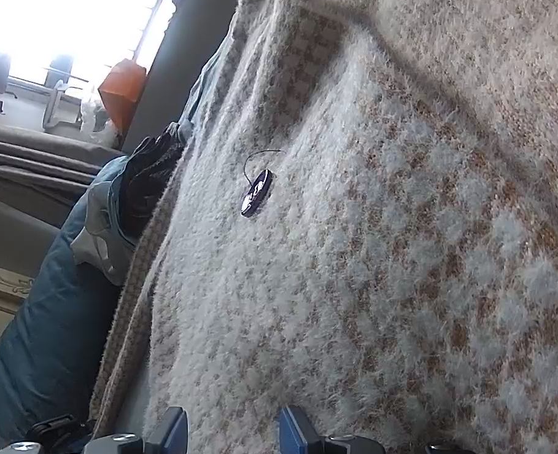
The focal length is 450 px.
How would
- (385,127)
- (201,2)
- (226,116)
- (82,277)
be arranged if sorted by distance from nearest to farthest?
(385,127) < (226,116) < (82,277) < (201,2)

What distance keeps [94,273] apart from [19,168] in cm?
98.1

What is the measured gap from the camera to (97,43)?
2.108 meters

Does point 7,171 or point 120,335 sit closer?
point 120,335

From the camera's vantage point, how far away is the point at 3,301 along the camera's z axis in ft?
4.427

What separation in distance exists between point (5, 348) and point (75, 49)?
1.848 m

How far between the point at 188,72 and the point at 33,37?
116.1 centimetres

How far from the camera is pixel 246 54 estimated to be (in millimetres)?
381

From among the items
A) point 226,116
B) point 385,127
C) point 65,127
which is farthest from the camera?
point 65,127

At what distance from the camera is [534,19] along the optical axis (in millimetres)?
84

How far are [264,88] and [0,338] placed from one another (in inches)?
36.27

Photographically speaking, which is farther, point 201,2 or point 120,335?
point 201,2

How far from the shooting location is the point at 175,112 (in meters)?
1.644

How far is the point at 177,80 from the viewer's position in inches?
61.78

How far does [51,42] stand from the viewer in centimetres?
206.6

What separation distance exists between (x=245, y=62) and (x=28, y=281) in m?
1.376

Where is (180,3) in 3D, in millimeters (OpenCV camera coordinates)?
(-310, -770, 1400)

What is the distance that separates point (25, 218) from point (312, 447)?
1.833m

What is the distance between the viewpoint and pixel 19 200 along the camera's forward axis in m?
1.539

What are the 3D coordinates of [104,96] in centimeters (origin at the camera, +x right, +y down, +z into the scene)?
(-66.2, -53.2, 165.2)

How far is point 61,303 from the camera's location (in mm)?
748

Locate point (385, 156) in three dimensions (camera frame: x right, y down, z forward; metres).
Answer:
(0.029, -0.019, 0.121)

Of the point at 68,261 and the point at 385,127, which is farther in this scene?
the point at 68,261
